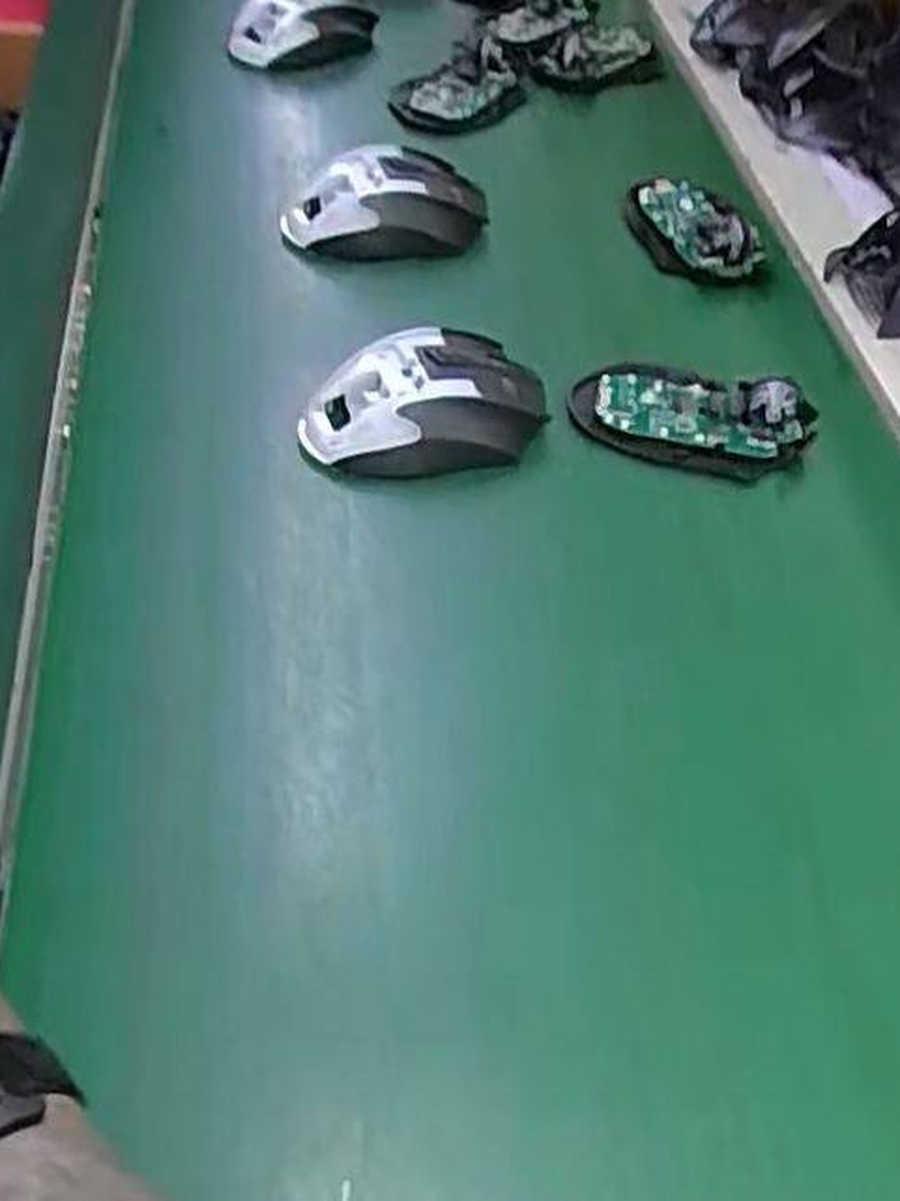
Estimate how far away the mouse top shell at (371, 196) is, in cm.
67.2
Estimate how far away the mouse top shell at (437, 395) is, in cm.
55.2
